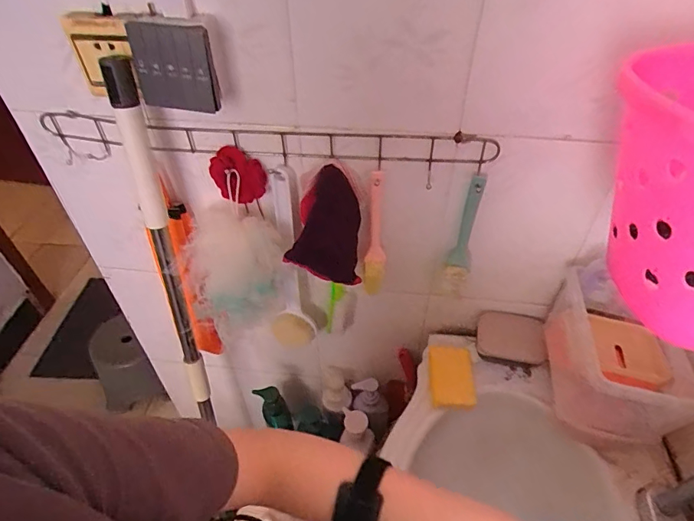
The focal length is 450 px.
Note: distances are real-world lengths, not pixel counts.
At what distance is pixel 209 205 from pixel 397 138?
28.5 centimetres

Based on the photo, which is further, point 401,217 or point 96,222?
point 96,222

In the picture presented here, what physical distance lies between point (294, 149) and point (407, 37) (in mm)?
201

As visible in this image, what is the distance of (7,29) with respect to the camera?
550mm

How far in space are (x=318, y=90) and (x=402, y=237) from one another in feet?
0.81

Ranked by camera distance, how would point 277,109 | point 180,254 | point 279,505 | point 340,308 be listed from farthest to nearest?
point 340,308, point 180,254, point 277,109, point 279,505

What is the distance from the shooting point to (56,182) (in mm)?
700

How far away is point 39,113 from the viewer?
0.61 m

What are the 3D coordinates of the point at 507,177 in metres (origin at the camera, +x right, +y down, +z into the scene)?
(0.204, -0.106, 0.571)

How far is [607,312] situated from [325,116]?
0.49 m

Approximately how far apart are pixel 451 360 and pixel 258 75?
0.50 m

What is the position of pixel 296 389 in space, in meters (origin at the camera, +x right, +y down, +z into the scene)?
(-0.113, 0.289, 1.009)

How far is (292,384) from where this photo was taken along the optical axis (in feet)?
3.29

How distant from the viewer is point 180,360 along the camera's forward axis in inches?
38.75

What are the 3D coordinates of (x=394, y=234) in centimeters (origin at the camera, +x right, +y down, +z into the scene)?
(7.0, -3.8, 67.1)

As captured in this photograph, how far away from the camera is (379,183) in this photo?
1.917 ft

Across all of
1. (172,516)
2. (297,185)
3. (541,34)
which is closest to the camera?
(172,516)

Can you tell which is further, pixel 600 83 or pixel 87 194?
pixel 87 194

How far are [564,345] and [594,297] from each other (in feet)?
0.29

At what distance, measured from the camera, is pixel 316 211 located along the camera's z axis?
598mm

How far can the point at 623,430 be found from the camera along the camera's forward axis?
2.040ft

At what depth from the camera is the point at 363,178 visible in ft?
1.93
